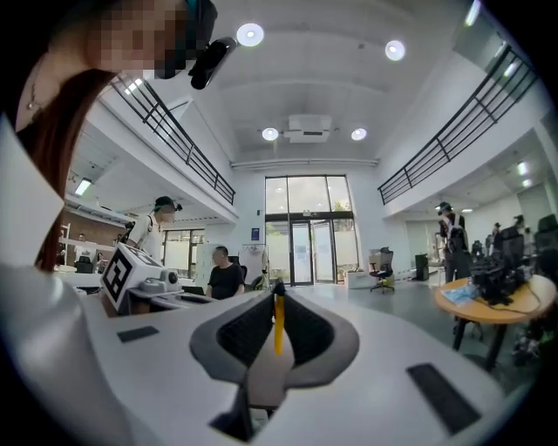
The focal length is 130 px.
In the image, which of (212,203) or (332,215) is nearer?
(212,203)

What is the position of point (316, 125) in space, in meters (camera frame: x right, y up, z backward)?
(1.121, 3.037, -3.494)

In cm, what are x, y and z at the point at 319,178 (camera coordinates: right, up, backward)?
(152.1, 173.3, -494.7)

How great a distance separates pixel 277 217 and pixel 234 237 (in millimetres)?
1656

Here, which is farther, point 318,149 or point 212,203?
point 318,149

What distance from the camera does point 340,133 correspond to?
423.5 cm

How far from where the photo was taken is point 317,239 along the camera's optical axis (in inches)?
174.85

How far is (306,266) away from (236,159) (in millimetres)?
4751

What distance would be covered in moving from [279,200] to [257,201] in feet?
2.597

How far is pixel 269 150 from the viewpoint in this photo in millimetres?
4833

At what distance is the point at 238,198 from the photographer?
462.2cm

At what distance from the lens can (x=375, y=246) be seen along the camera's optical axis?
13.146 ft

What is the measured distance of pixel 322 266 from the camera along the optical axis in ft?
13.899

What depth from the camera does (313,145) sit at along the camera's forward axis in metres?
4.759

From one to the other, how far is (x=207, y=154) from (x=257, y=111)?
2.111 m

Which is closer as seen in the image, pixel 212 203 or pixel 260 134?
pixel 212 203

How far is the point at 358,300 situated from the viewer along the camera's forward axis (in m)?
2.371

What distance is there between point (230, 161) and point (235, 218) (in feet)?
7.110

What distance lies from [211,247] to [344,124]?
20.623 feet

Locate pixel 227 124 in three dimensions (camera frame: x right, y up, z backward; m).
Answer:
(-1.780, 3.284, -3.635)

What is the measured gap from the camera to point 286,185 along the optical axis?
4897mm
